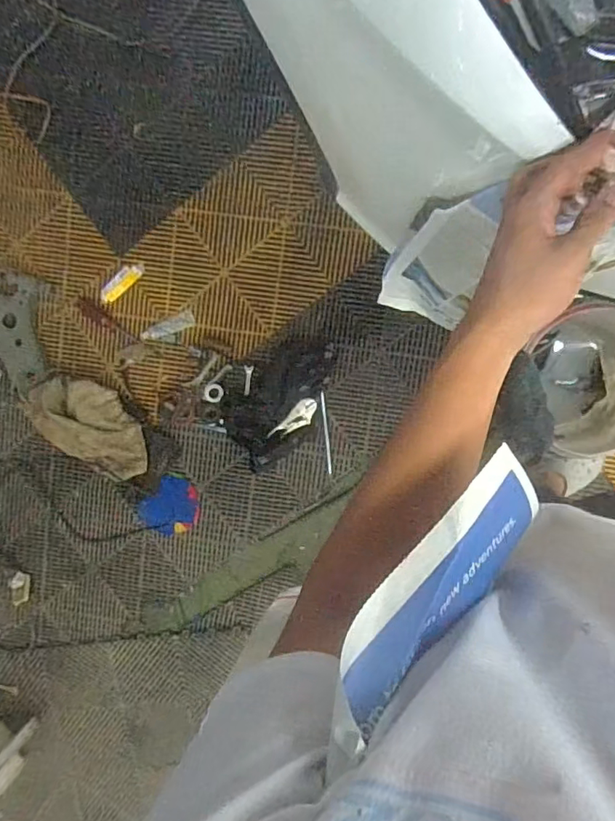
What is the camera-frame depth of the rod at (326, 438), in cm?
139.4
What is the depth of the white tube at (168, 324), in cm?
139.7
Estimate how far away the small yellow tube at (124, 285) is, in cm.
139.7
